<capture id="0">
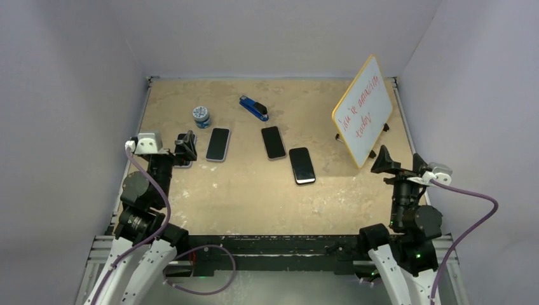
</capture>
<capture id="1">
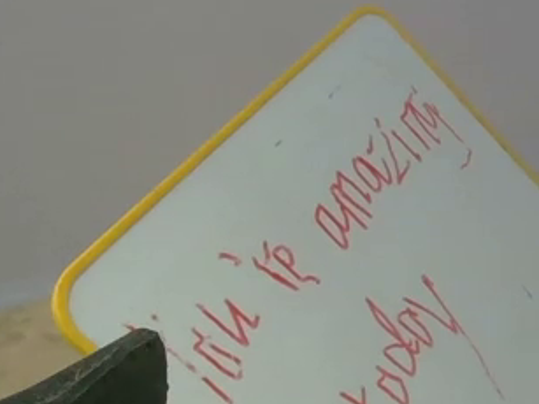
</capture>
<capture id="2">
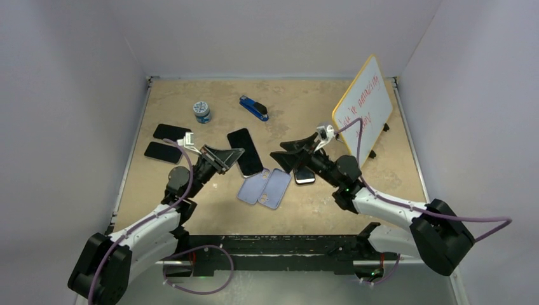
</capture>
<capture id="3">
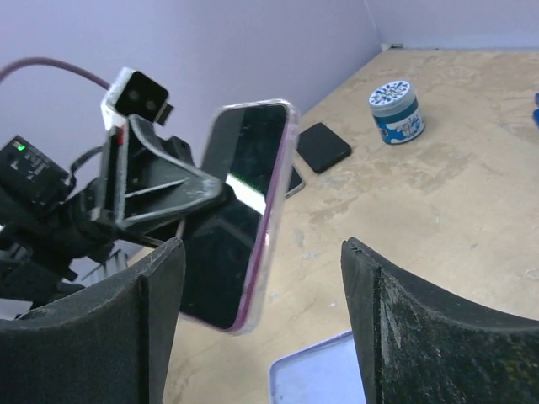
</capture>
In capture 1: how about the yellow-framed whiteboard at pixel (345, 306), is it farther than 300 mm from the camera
Yes.

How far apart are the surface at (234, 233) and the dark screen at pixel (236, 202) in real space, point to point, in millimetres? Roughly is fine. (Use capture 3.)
21 mm.

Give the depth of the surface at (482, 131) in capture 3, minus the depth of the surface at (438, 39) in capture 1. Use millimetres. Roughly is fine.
-238 mm.

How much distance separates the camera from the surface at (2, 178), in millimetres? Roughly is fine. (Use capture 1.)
777 mm.

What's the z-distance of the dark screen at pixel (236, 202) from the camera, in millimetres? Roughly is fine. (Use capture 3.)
232 mm.

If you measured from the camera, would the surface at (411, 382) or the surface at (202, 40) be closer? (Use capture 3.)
The surface at (411, 382).

